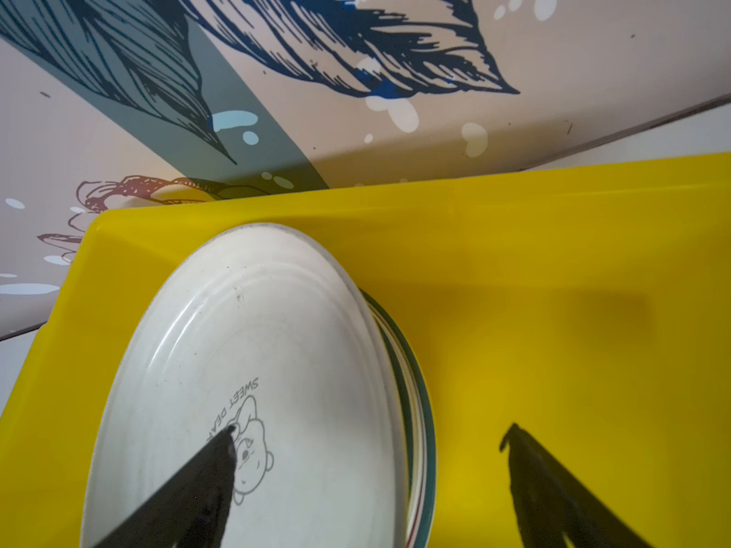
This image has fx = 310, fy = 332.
Q: Which object, the spot at pixel 360,509 or the spot at pixel 126,327, has more distance to the camera?
A: the spot at pixel 126,327
Q: Which object, the spot at pixel 75,311 or the spot at pixel 115,29, has more distance to the camera?
A: the spot at pixel 75,311
Q: Which object, the spot at pixel 501,513 or the spot at pixel 623,112, has more distance to the camera?
A: the spot at pixel 623,112
